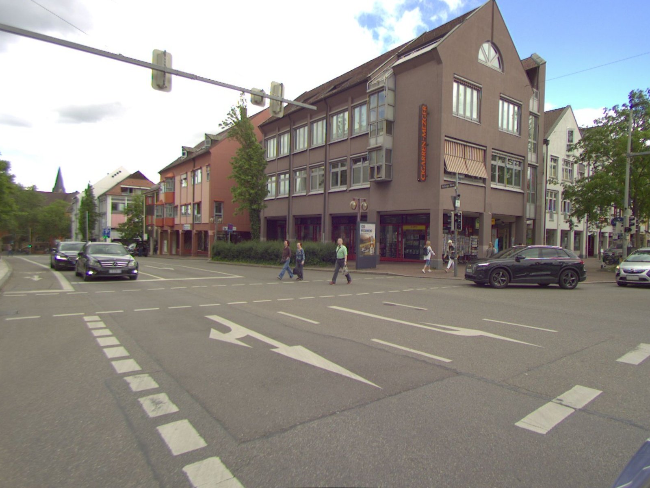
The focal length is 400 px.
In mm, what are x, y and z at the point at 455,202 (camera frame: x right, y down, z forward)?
(6325, -1927, 19381)

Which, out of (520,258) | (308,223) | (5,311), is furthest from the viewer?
(308,223)

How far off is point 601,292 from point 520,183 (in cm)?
1591

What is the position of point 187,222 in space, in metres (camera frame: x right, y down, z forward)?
(-16.31, -2.46, 48.33)

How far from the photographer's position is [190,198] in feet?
155

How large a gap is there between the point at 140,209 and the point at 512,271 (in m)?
66.9

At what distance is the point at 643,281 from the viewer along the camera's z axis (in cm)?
1582

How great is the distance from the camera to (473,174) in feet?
78.7

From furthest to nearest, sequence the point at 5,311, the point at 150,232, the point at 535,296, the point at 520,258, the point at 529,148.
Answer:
the point at 150,232 > the point at 529,148 > the point at 520,258 > the point at 535,296 > the point at 5,311

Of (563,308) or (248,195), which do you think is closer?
(563,308)

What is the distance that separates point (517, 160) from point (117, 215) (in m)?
75.5

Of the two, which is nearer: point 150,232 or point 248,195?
point 248,195

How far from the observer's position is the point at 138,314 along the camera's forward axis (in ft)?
26.6

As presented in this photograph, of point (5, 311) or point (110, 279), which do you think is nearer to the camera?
point (5, 311)

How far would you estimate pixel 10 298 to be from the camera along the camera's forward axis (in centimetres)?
1010

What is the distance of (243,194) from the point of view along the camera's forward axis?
3134 cm

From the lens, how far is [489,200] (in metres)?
24.6

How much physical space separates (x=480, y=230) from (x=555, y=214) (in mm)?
21110

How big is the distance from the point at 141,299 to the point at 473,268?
11586mm

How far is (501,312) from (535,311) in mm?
810

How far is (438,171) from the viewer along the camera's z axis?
22022mm

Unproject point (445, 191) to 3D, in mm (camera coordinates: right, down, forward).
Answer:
(6736, -2802, 22300)

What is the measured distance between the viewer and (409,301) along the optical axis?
10.7 m
